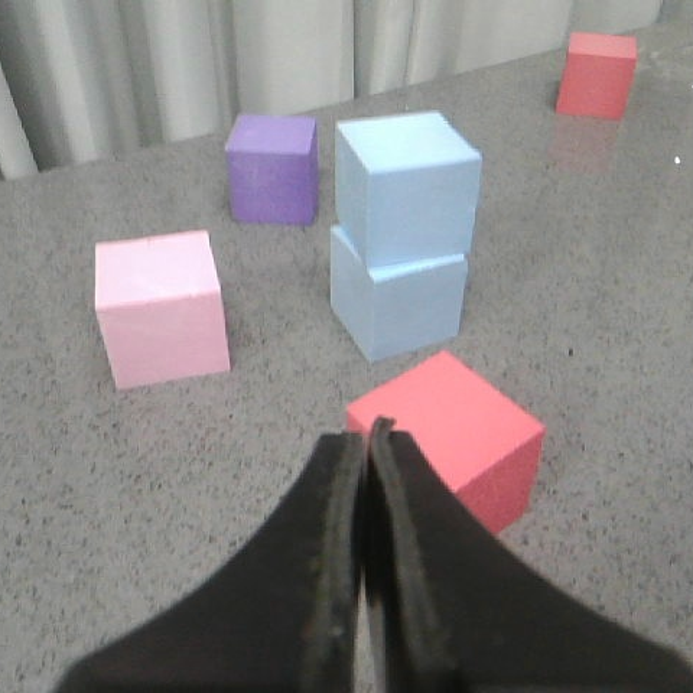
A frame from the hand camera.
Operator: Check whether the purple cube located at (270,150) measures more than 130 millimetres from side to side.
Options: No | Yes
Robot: No
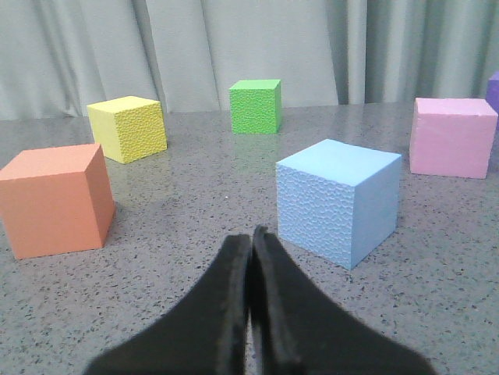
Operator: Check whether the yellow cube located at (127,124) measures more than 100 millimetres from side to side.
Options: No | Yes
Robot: No
